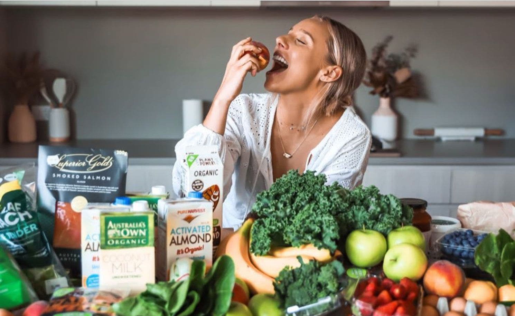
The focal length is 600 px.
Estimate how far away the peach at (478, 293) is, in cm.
114.7
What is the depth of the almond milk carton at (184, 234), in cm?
114.1
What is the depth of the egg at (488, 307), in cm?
107.4
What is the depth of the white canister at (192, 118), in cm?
348.6
